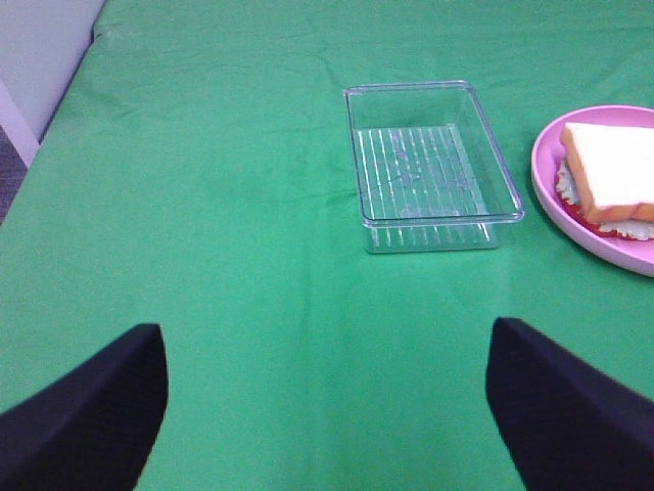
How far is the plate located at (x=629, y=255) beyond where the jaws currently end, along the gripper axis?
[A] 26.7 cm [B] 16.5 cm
[A]

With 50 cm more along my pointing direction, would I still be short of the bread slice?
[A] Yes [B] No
[B]

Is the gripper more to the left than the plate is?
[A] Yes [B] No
[A]

